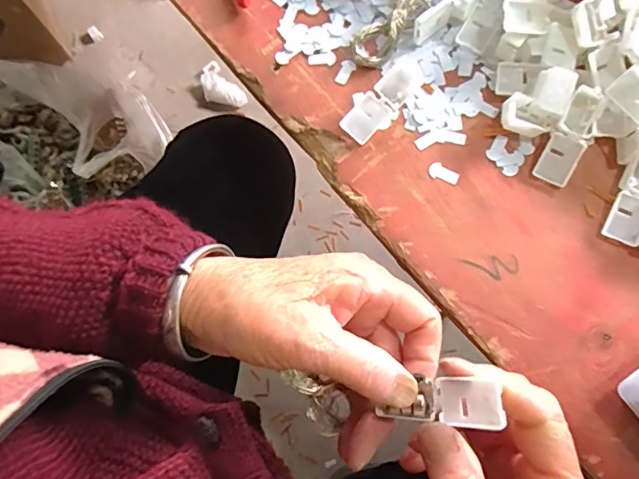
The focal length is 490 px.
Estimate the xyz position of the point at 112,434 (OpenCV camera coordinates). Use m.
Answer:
(-0.094, 0.089, 0.223)

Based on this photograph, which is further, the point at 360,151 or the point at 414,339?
the point at 360,151

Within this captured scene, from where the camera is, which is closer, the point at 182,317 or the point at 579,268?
the point at 182,317

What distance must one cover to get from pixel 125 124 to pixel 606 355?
0.713 m

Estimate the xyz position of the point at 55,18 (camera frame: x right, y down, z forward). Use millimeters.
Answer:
(-509, -426, 937)

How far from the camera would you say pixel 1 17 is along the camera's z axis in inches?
30.89

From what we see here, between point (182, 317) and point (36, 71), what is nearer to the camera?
point (182, 317)

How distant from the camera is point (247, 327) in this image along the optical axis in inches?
7.82

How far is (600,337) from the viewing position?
0.877ft

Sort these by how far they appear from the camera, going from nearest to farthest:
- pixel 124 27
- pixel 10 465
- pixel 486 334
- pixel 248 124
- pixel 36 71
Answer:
1. pixel 10 465
2. pixel 486 334
3. pixel 248 124
4. pixel 36 71
5. pixel 124 27

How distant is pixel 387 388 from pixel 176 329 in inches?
3.70

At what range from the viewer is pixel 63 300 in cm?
20.8

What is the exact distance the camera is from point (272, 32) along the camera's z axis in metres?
0.317

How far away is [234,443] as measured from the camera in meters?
0.310

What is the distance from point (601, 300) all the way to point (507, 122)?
11.3cm

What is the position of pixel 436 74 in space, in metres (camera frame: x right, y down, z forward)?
(0.073, -0.103, 0.305)

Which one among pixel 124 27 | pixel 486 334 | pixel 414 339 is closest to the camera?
pixel 414 339

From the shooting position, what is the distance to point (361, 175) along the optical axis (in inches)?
11.48

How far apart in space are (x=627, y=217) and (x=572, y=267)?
0.043 meters

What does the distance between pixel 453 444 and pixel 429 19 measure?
23.5 cm

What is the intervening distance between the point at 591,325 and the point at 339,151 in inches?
6.78

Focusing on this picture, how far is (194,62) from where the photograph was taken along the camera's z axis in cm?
92.4

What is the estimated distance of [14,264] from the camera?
22.0cm
